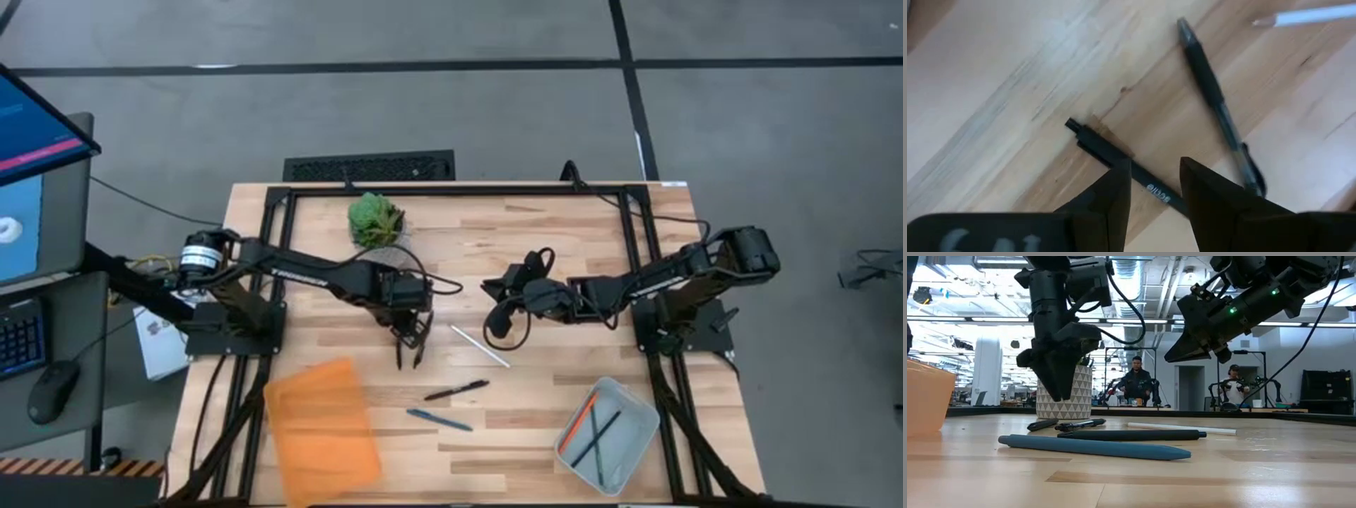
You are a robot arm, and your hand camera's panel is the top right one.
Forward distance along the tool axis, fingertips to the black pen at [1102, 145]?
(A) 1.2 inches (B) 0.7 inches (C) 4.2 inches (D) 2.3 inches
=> (A) 1.2 inches
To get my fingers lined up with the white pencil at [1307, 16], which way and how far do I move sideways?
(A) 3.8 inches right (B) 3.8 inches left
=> (A) 3.8 inches right
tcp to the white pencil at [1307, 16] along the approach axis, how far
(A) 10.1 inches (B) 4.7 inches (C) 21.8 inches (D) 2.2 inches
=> (D) 2.2 inches
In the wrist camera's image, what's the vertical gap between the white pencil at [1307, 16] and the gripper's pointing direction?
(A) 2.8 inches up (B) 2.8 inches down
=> (A) 2.8 inches up
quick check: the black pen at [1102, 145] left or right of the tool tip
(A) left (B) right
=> (A) left
